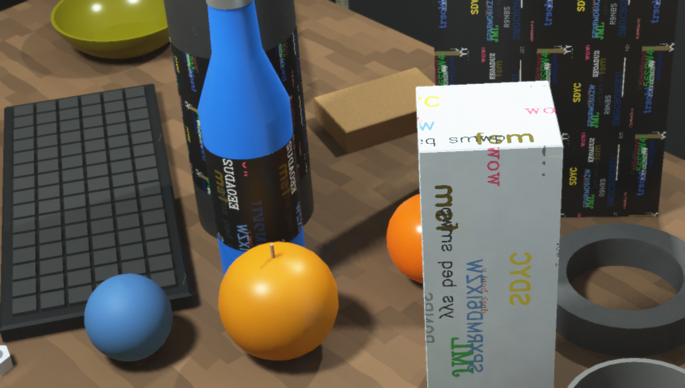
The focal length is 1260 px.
estimated 3D distance, the box at (489,233) to the surface at (679,44) (centimeters): 65.4
viewer distance to the surface at (355,177) (centimeters): 98.9
camera depth of the box at (489,233) (centimeters): 65.8
lens-to-keyboard at (85,208) distance (centimeters): 94.9
point-to-point distance the surface at (542,339)–the keyboard at (85,208) (centimeters): 40.0
the surface at (679,44) depth (centimeters): 123.7
estimated depth of the surface at (587,305) (centimeters): 80.9
